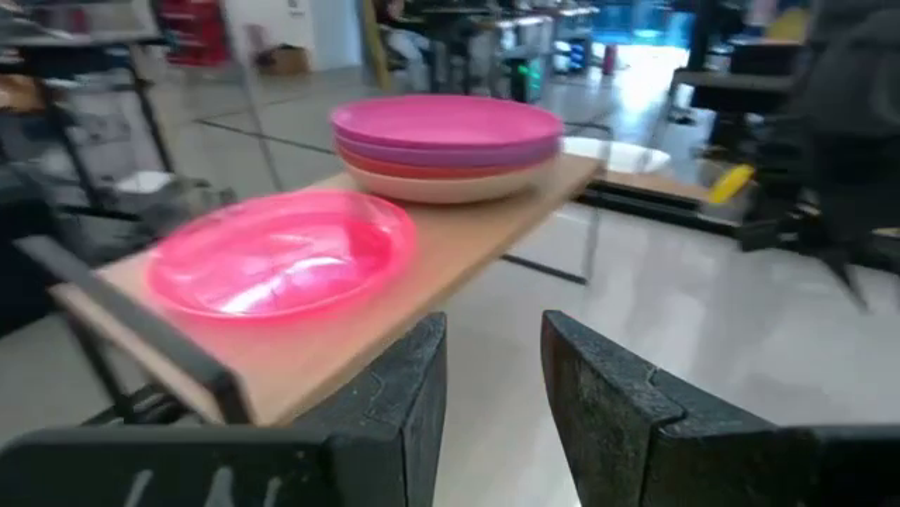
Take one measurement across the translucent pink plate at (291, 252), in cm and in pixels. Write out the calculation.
Physical span ≈ 15.2 cm
Opposite edges: (149, 266), (413, 244)
Span in the image = √((413 − 149)² + (266 − 244)²) = 265 px
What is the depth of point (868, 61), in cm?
29.6
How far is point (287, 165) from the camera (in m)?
3.400
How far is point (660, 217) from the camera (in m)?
0.679
